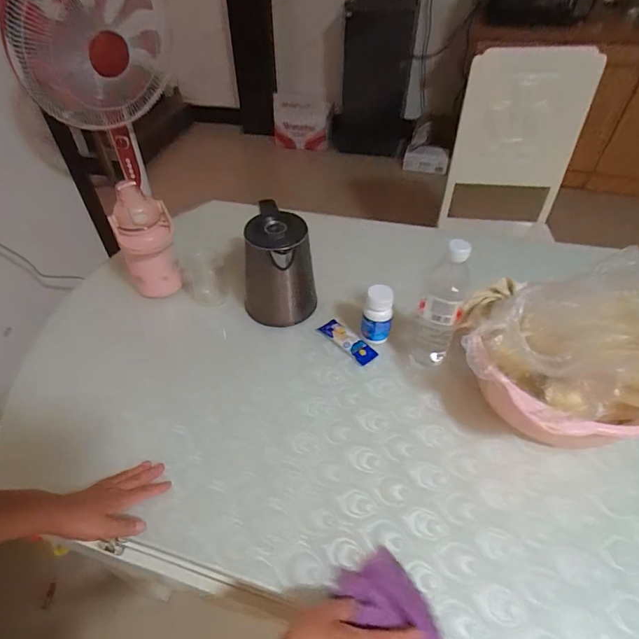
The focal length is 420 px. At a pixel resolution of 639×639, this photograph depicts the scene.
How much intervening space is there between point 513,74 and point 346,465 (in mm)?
1368

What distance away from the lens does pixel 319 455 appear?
2.034ft

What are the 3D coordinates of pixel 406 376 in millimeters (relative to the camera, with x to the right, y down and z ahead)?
(148, 103, 735)

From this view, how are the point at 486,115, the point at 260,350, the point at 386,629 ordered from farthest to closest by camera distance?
the point at 486,115, the point at 260,350, the point at 386,629

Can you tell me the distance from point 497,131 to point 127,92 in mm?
1172

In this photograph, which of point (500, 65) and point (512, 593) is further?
point (500, 65)

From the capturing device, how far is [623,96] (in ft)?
7.309

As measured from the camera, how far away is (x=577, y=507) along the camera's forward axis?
0.575 meters

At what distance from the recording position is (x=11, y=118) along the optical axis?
121.0cm

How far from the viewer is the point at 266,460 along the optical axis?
611 millimetres

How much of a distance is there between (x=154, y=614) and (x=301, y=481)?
926 mm

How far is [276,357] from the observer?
75.6 cm

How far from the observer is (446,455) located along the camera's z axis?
2.046 ft

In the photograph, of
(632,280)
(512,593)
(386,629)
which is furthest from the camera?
(632,280)

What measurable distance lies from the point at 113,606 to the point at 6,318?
37.71 inches

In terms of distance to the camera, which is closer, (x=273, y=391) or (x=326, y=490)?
(x=326, y=490)

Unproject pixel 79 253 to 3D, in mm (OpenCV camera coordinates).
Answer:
(-878, -232, 1467)

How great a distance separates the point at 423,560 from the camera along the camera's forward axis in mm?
518

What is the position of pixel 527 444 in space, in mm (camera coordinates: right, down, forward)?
(303, 189, 631)

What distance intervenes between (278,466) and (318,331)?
0.925 ft

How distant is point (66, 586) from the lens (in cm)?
108.8

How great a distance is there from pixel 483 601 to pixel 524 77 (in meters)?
1.477

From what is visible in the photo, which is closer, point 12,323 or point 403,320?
point 403,320
